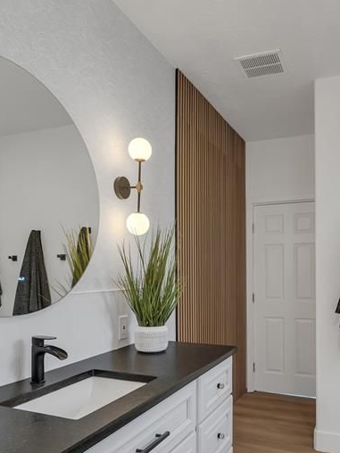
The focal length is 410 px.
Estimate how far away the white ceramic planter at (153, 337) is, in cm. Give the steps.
Edges: (134, 340), (168, 340)
Physical span ≈ 17.3 cm
Span in pixels = 168 - 134 = 34 px
Depth = focal length * physical span / span in pixels = 410 * 17.3 / 34 = 208.6 cm
